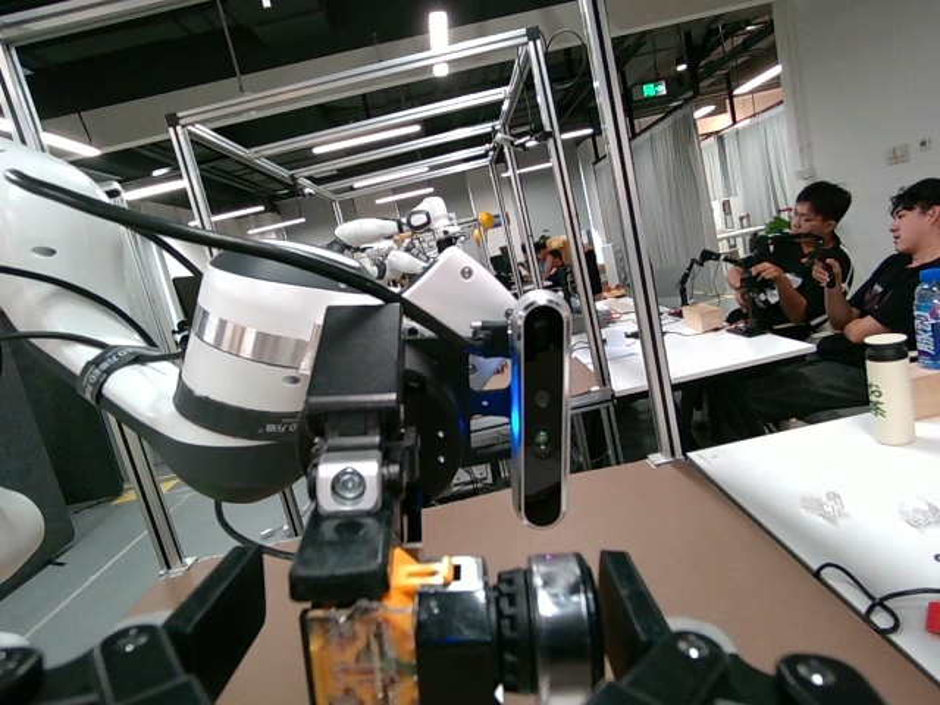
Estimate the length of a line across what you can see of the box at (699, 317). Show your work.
Real size ≈ 17.2 cm
Endpoints: (683, 317), (723, 317)
Size in pixels = 723 - 683 = 40 px
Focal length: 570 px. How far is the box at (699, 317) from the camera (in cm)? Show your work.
Depth = focal length × real size / size in pixels = 570 × 17.2 / 40 = 245.1 cm
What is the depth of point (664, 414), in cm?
125.5
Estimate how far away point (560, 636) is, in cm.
15.2
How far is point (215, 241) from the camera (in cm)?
23.6
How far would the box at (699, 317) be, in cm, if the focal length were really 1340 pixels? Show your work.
Depth = focal length × real size / size in pixels = 1340 × 17.2 / 40 = 576.2 cm
